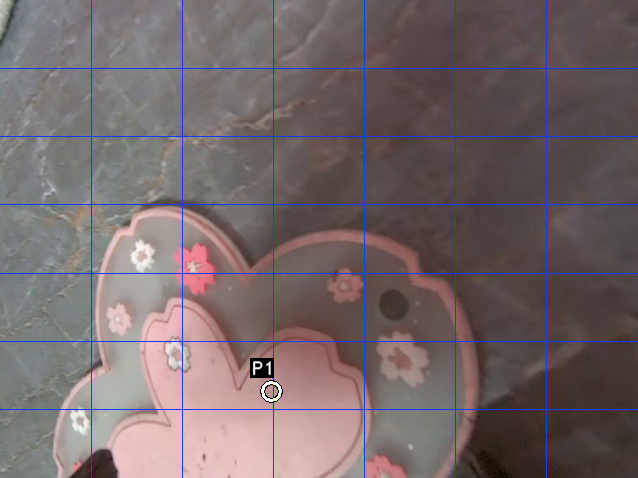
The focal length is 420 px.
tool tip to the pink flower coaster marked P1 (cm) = 2.5
